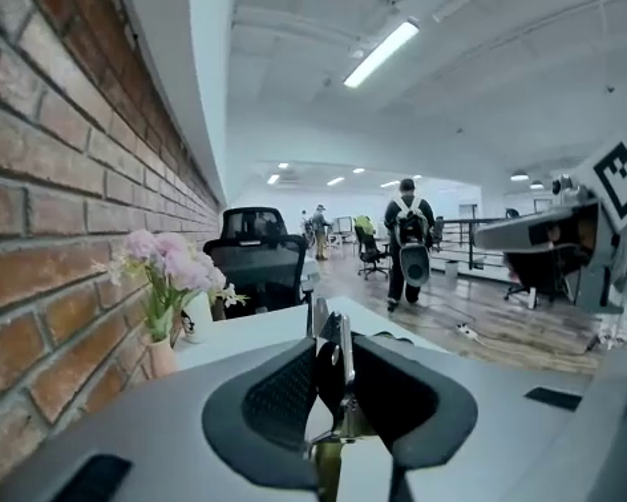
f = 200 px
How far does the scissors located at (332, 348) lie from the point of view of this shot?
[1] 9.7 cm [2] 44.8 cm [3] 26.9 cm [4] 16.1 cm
1
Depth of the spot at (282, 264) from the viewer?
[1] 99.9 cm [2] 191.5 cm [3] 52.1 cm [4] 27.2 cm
1
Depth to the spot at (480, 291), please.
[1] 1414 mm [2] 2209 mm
2
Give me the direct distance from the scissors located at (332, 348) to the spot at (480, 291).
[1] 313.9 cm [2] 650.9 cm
1
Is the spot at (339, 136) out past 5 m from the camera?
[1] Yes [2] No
2
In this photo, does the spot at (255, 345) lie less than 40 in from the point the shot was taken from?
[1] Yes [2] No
1
